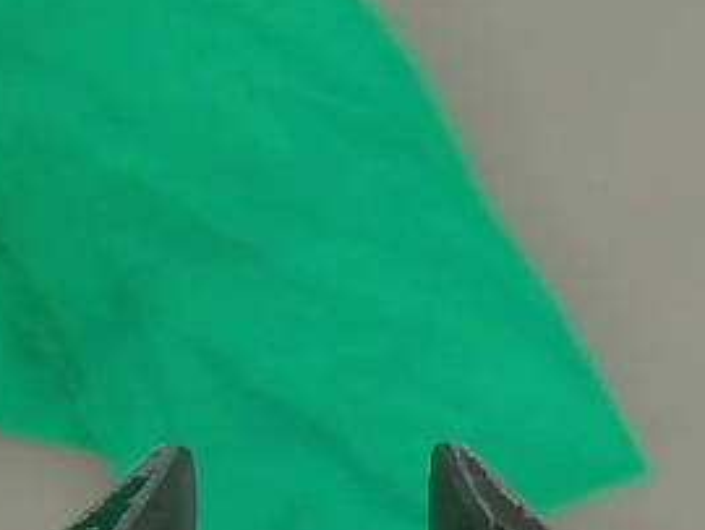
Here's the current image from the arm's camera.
1. Estimate how far from the lens the spot at pixel (194,445) is. Use mm.
310
2. depth of the spot at pixel (27,390)
Use mm.
293
3. Depth reading at the spot at pixel (212,48), in mm?
316
4. What is the Euclidean distance between the spot at pixel (379,137) and the spot at pixel (455,71), in mm?
46
5. depth check: the spot at pixel (455,71) vs the spot at pixel (97,479), which is farther
spot at pixel (455,71)
6. camera to the spot at pixel (71,372) distance pls
Use mm.
299
7. what is distance of the spot at pixel (379,137) to the camera
Use mm.
338
